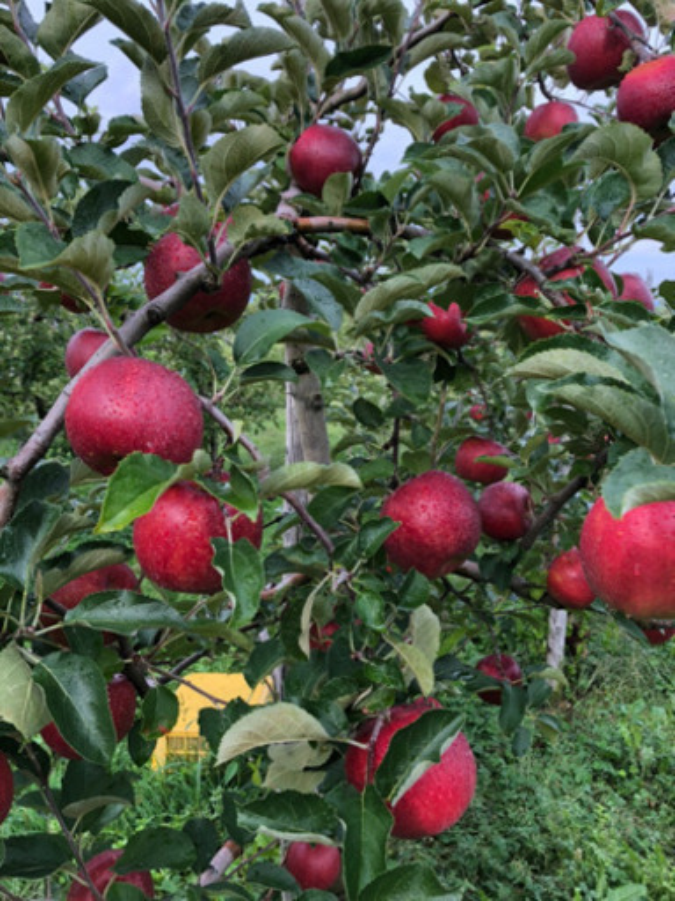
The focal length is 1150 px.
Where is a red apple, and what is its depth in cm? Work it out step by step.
Location: (429, 787)
Edge pixels: (364, 722), (459, 817)
Size in pixels = sqrt((459 - 364)^2 + (817 - 722)^2) = 134 px
Real size ≈ 9.2 cm
Depth = focal length * real size / size in pixels = 1150 * 9.2 / 134 = 79.0 cm
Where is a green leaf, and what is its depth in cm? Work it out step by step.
Location: (123, 613)
Edge pixels: (67, 611), (187, 623)
Size in pixels = sqrt((187 - 67)^2 + (623 - 611)^2) = 121 px
Real size ≈ 7.1 cm
Depth = focal length * real size / size in pixels = 1150 * 7.1 / 121 = 67.5 cm
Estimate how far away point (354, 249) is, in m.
0.884
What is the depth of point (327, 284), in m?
0.805
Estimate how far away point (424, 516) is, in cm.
90.7
